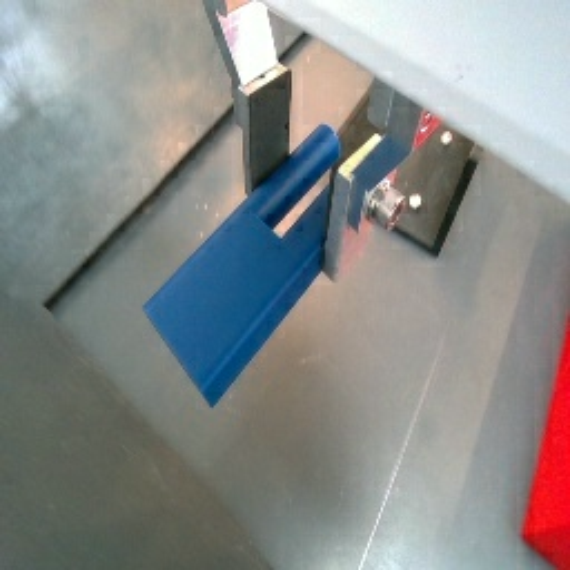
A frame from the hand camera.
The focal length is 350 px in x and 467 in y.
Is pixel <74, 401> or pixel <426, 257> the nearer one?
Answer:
pixel <74, 401>
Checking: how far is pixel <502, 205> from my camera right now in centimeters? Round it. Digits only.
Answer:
30
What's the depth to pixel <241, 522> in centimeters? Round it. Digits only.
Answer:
20
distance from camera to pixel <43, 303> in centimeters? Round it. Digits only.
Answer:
26
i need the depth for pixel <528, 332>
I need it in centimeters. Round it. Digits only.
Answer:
25
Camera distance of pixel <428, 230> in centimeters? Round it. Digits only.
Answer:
28
